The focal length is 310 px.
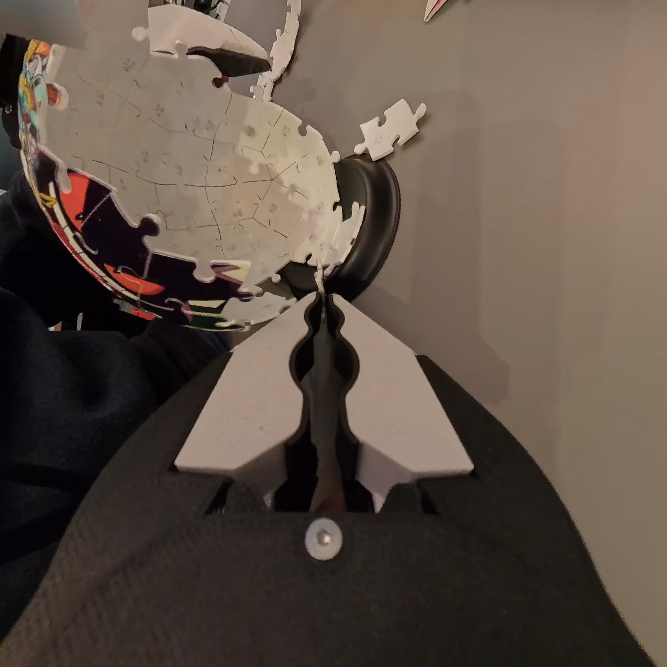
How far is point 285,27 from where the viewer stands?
25.7cm

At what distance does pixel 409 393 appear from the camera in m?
0.083

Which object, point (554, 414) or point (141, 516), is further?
point (554, 414)

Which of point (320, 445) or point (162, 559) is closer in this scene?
point (162, 559)

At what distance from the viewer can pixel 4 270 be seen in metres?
0.311

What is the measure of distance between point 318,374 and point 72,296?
36.9cm

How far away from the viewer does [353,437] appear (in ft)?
0.234

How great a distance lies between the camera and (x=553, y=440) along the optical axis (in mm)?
94

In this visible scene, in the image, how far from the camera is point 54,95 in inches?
3.29

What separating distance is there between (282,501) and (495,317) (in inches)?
5.68

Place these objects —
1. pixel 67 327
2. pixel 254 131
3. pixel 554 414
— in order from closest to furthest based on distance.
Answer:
1. pixel 554 414
2. pixel 254 131
3. pixel 67 327

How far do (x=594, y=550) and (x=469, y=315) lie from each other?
73mm

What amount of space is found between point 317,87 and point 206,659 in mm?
280

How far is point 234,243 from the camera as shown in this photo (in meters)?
0.150

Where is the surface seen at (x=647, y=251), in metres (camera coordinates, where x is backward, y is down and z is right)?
(-0.085, -0.022, 0.083)

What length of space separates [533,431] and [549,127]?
3.98 inches

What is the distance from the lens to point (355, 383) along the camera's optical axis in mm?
86

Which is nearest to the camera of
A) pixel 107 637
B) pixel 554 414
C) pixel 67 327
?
pixel 107 637

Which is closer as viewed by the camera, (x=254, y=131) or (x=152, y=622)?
(x=152, y=622)

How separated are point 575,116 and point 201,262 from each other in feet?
0.420

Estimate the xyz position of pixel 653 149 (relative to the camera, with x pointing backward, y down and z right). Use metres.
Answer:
(-0.087, -0.051, 0.088)

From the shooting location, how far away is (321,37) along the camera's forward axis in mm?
224

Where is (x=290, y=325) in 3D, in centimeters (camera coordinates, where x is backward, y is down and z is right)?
(-10.8, -0.3, -1.5)
